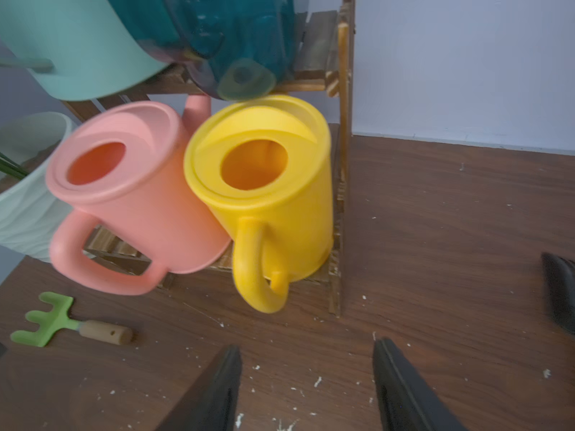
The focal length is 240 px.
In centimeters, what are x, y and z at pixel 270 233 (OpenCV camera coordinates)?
(-1.0, 1.1, 15.1)

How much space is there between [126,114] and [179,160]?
0.061 m

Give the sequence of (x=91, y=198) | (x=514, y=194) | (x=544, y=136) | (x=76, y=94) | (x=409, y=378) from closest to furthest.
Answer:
(x=409, y=378)
(x=91, y=198)
(x=76, y=94)
(x=514, y=194)
(x=544, y=136)

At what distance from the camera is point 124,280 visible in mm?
201

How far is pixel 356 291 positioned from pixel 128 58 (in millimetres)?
353

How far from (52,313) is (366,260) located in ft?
1.739

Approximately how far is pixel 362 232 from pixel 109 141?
0.344 m

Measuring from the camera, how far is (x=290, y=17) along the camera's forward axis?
0.159 metres

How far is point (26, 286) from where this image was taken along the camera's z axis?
48.8 centimetres

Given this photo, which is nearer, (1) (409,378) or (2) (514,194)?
(1) (409,378)

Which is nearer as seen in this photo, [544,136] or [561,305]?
[561,305]

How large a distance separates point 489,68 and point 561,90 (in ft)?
0.395

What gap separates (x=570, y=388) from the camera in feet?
0.830

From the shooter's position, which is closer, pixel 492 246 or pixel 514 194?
pixel 492 246

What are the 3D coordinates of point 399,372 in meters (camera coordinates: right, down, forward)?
(0.034, 0.045, 0.072)

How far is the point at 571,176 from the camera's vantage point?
37.8 centimetres

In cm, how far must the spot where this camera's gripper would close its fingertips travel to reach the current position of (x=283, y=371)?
26.7

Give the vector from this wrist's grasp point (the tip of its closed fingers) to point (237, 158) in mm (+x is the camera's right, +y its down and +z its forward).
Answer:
(-38, -86, 67)

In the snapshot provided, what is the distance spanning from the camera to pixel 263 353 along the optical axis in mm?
336

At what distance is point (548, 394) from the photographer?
0.836 feet

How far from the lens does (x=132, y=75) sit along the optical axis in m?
0.197

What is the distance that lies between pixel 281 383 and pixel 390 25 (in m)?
0.512

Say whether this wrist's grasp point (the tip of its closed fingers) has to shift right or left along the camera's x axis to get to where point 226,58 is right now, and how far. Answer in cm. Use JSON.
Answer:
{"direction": "left", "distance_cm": 4.2}

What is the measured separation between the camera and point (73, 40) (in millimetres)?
173

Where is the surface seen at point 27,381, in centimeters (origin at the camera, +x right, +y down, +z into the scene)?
(-39.8, 23.7, 39.1)

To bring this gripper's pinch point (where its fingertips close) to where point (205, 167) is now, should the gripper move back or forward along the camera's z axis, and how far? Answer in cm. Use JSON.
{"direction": "forward", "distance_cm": 5.5}

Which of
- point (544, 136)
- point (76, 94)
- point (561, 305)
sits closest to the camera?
point (76, 94)
